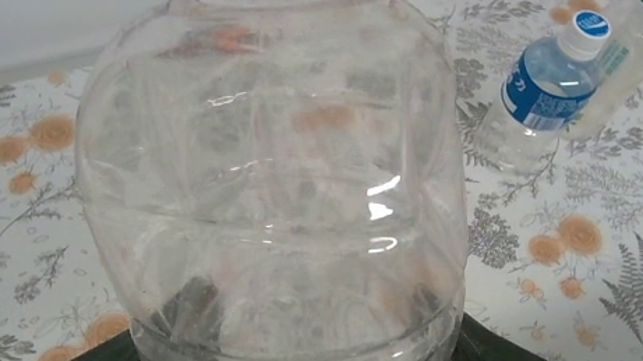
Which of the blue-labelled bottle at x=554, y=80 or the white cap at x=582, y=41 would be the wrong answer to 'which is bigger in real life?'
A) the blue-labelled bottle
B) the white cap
B
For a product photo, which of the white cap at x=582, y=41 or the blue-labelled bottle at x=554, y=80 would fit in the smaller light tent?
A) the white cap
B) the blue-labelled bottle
A
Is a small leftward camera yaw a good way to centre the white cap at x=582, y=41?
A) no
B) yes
A
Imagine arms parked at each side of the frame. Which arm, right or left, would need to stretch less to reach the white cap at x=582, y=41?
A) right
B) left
A
